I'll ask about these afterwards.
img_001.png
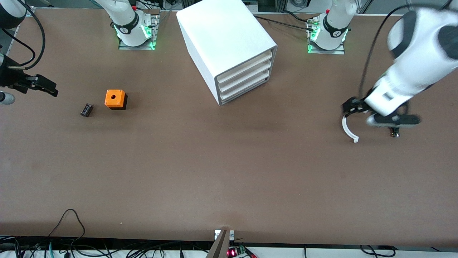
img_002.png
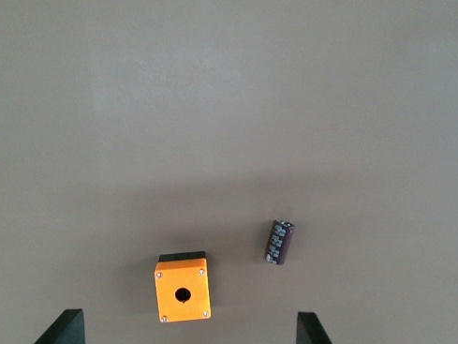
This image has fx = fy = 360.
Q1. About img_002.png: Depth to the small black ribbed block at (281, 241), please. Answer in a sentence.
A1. I'd say 52.6 cm.

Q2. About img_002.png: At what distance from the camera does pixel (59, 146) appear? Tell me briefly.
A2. About 50.9 cm.

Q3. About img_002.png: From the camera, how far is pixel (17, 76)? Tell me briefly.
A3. About 49.2 cm from the camera.

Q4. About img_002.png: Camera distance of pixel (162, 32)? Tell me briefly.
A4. Somewhere near 49.9 cm.

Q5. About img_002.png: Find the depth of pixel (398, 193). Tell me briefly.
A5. Close to 55.8 cm.

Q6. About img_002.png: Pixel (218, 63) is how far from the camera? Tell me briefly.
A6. Depth: 51.1 cm.

